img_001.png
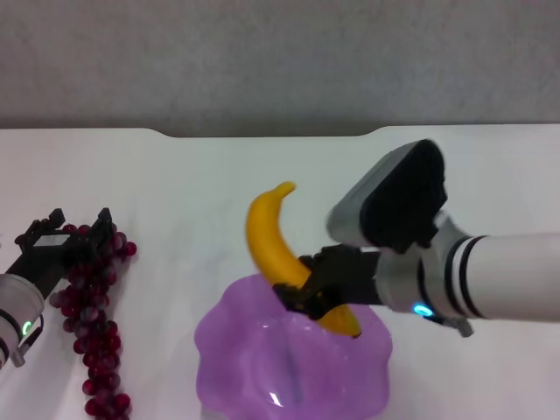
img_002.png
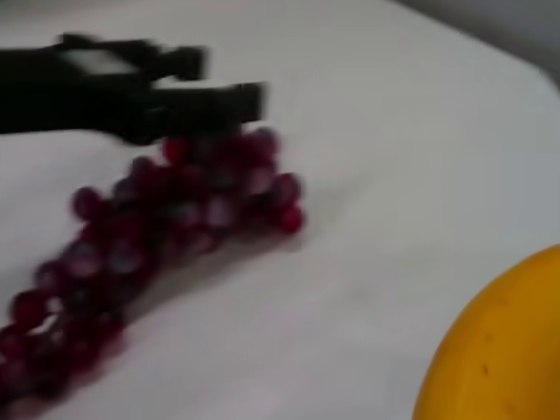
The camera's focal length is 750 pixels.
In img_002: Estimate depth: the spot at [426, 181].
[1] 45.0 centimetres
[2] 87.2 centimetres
1
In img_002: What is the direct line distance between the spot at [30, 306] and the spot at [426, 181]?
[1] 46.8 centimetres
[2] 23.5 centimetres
2
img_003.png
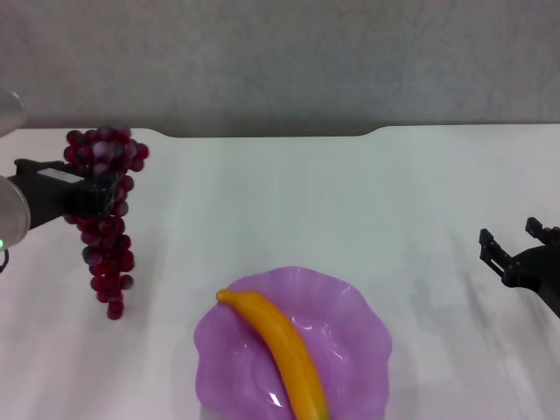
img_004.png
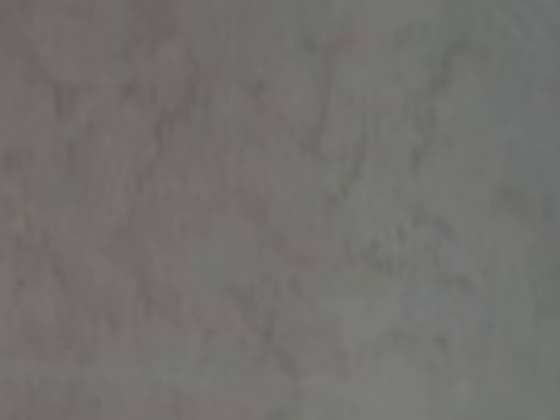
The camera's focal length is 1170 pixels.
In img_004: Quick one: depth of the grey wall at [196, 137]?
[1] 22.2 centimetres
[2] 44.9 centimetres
2
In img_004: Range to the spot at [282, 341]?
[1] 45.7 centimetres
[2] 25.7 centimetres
1
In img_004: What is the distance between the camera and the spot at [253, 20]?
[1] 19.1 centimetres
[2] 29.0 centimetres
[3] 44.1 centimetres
3
